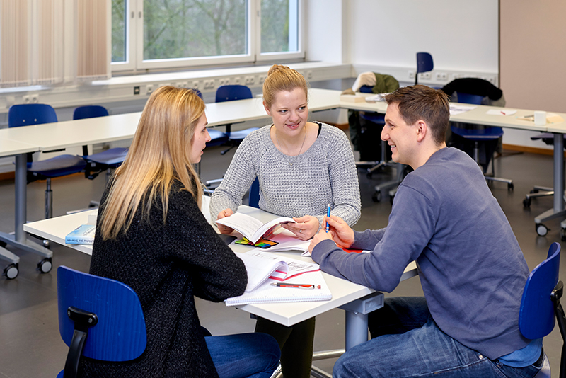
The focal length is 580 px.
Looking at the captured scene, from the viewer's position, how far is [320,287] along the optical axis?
1572mm

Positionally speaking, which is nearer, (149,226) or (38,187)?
(149,226)

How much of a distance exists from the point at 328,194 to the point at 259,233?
53cm

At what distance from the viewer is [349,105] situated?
5301mm

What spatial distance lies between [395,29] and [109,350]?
7013mm

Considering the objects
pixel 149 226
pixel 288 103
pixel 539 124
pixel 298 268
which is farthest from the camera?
pixel 539 124

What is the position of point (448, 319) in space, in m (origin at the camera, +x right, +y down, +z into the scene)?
(0.43, 0.34, 1.53)

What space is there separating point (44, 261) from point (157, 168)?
7.74 feet

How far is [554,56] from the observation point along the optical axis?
621cm

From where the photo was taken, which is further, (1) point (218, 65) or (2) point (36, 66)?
(1) point (218, 65)

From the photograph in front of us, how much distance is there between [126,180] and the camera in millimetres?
1483

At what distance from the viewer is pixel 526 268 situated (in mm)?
1562

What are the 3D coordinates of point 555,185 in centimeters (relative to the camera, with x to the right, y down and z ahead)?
(196, -3, 421)

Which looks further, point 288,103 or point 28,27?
point 28,27

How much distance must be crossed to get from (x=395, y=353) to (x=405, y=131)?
0.60 meters

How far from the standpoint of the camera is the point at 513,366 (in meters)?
1.47

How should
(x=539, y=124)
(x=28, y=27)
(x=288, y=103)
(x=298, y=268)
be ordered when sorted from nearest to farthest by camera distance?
(x=298, y=268) → (x=288, y=103) → (x=539, y=124) → (x=28, y=27)

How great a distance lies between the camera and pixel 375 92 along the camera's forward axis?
598cm

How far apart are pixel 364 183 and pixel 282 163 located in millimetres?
3345

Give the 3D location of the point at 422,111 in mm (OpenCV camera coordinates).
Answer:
(379, -211, 1593)

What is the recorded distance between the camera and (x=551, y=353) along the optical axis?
255 centimetres

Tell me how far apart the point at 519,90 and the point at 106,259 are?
601 centimetres

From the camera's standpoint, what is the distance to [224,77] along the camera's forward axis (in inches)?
264
